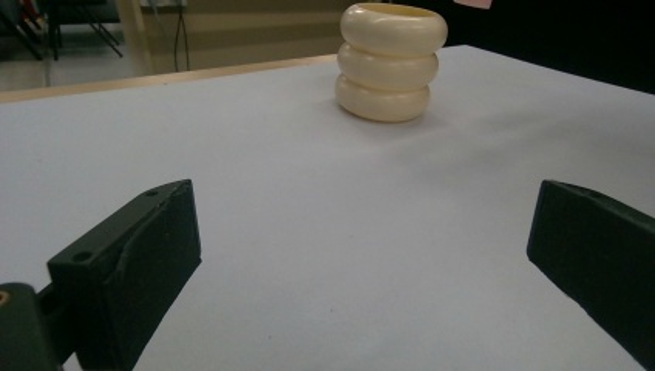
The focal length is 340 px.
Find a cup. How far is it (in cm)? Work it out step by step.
Location: (393, 61)
Endpoints: (337, 58), (438, 67)
Span in the image = √((438 − 337)² + (67 − 58)²) = 101 px
Physical span ≈ 9.9 cm
Distance = focal length × physical span / span in the image = 340 × 9.9 / 101 = 33.3 cm
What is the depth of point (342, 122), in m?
0.331
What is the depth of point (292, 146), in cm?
28.6
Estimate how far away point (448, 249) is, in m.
0.197
